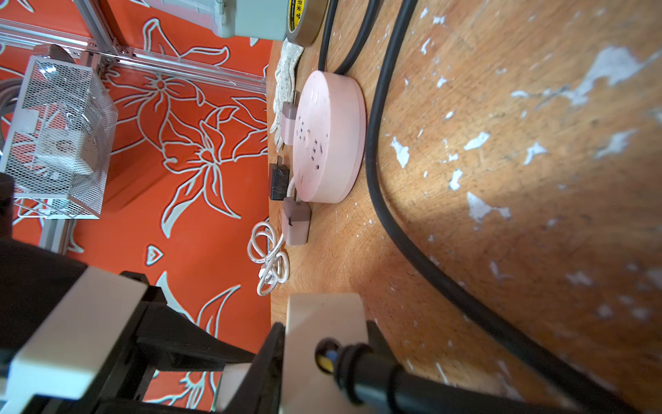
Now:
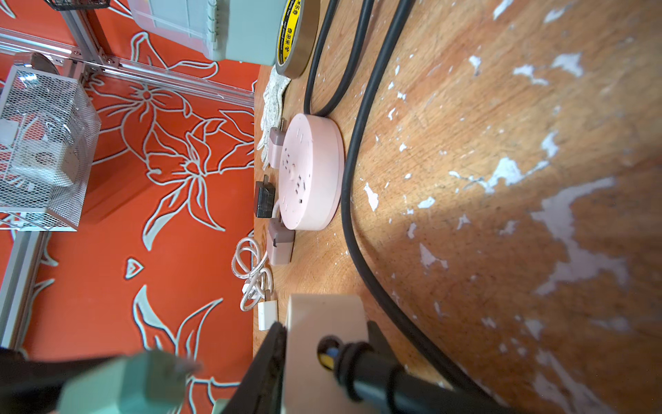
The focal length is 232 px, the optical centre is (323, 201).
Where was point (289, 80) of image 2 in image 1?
[301, 49]
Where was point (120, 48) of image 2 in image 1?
[133, 37]
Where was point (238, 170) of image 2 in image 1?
[251, 158]
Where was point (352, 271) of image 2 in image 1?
[378, 241]
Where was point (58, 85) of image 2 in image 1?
[74, 73]
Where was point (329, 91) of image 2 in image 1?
[346, 46]
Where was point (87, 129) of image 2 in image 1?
[105, 119]
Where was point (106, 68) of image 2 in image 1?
[120, 59]
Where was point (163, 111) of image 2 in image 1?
[177, 100]
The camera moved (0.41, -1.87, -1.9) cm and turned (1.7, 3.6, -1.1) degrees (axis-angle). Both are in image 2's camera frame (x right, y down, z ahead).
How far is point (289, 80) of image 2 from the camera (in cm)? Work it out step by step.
In image 1: (301, 49)
Lens distortion: small, but non-square pixels can throw off triangulation
Depth by eye ≈ 34.4 cm
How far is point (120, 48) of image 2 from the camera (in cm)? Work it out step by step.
In image 1: (133, 37)
Lens distortion: small, but non-square pixels can throw off triangulation
Depth by eye ≈ 58.8 cm
